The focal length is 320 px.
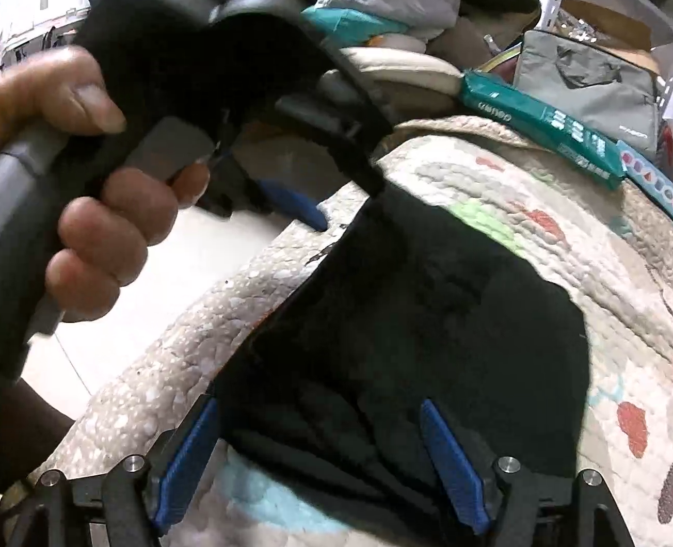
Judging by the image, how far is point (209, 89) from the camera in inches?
3.17

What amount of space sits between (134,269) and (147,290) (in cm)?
64.3

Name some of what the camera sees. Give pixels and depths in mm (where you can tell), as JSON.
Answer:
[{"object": "grey bag", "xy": [588, 81]}, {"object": "teal box", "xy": [540, 123], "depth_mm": 408}, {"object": "black pants", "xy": [433, 330]}]

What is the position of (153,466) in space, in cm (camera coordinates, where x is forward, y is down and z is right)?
(6.1, 4.9, -4.8)

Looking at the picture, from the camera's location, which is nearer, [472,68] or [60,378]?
[60,378]

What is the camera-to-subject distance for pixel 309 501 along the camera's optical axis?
124 millimetres

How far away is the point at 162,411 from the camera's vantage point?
5.91 inches

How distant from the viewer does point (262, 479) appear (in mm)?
129

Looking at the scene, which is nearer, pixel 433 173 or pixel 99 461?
pixel 99 461

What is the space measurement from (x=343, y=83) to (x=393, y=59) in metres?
0.449

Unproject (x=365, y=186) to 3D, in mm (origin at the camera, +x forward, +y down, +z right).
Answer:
(170, -48, 16)

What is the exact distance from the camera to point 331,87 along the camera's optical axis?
0.365ft

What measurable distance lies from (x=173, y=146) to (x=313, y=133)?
0.071 metres

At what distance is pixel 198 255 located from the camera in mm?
690

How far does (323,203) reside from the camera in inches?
13.15

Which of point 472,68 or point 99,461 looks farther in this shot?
point 472,68

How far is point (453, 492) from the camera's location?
72 mm

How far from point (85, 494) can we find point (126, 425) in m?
0.115
